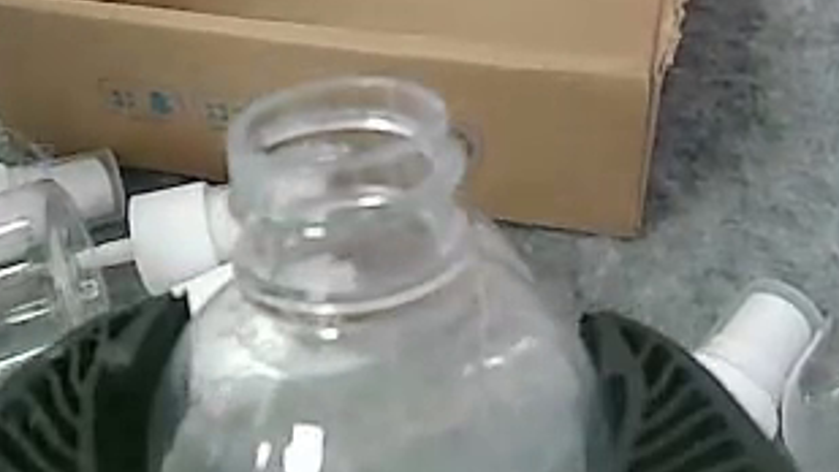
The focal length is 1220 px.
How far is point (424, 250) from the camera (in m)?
0.111
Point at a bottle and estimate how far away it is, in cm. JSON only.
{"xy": [376, 432], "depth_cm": 10.8}
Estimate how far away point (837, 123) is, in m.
0.284
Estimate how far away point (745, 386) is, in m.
0.226
